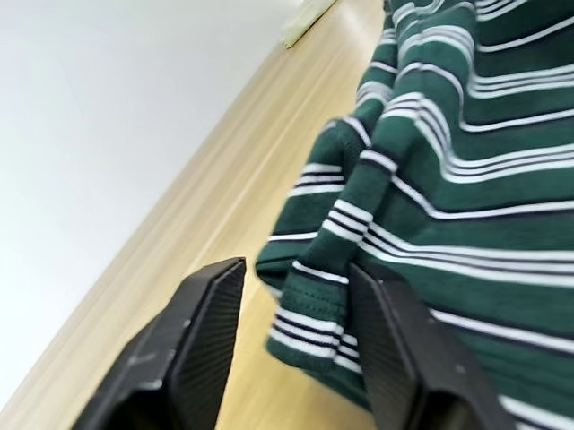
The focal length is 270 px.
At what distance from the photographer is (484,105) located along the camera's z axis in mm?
123

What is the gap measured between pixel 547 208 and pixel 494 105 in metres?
0.056

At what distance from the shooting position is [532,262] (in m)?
0.091

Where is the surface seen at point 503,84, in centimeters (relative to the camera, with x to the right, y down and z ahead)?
(9.7, -6.8, 12.4)

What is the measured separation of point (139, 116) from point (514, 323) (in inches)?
23.80

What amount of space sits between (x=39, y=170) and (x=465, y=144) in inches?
22.93

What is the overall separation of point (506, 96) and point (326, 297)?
0.402 ft

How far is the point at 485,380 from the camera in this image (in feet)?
0.171

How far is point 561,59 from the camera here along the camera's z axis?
0.117 meters

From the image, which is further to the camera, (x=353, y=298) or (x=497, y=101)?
(x=497, y=101)

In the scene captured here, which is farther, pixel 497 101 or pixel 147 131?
pixel 147 131

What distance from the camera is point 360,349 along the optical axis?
0.080 m

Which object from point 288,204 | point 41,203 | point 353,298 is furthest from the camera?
point 41,203

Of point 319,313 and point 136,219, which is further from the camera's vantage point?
point 136,219

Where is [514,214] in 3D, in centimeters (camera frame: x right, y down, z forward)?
(8.0, -0.6, 9.8)

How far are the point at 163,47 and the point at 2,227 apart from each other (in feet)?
1.356

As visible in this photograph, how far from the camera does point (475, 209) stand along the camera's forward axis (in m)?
0.104

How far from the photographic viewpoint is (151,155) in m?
0.529

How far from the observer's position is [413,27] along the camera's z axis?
13.9 cm

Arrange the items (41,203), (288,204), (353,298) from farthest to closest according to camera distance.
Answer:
(41,203)
(288,204)
(353,298)

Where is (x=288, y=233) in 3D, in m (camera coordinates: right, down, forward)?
(-0.002, 0.001, 0.110)

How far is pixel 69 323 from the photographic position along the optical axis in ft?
1.582

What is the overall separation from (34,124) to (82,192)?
120 millimetres
